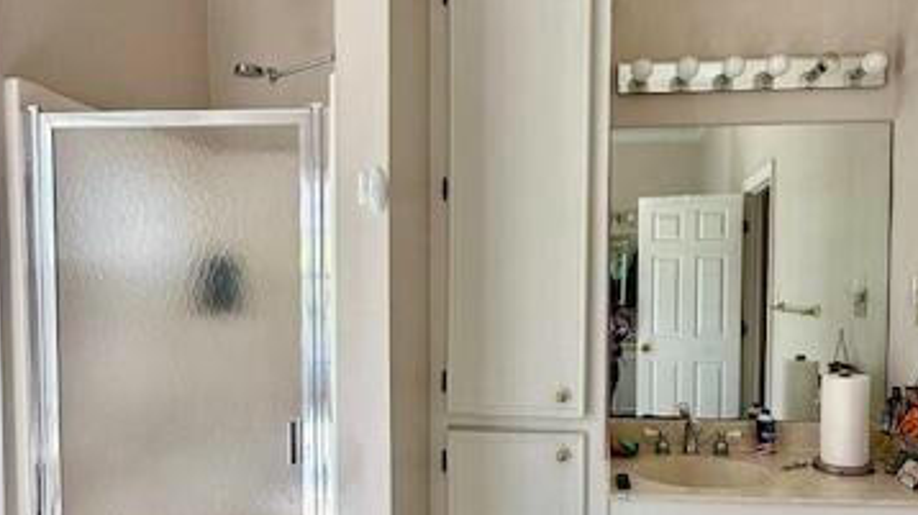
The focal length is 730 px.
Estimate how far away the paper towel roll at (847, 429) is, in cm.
223.0
